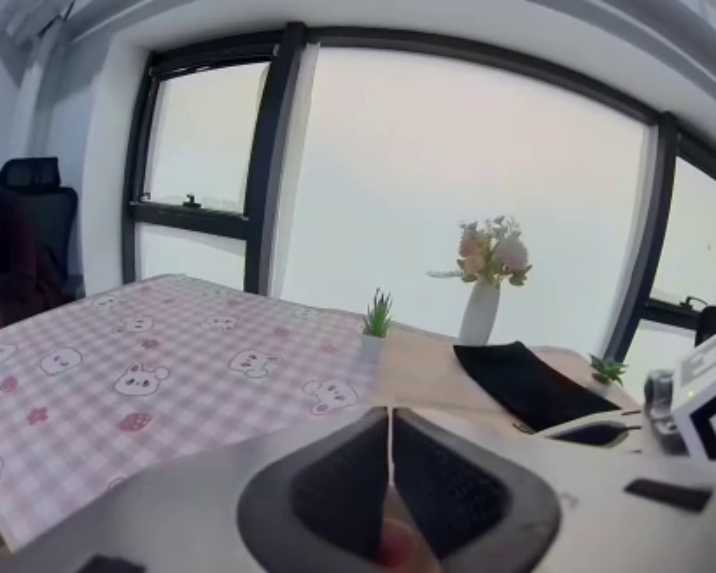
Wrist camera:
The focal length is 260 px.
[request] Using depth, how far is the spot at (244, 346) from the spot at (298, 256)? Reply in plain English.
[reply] Between the spot at (244, 346) and the spot at (298, 256), the distance is 71.0 centimeters.
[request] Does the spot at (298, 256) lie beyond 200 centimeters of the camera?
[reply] no
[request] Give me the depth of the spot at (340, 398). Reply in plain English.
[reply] The depth of the spot at (340, 398) is 41.3 centimeters.
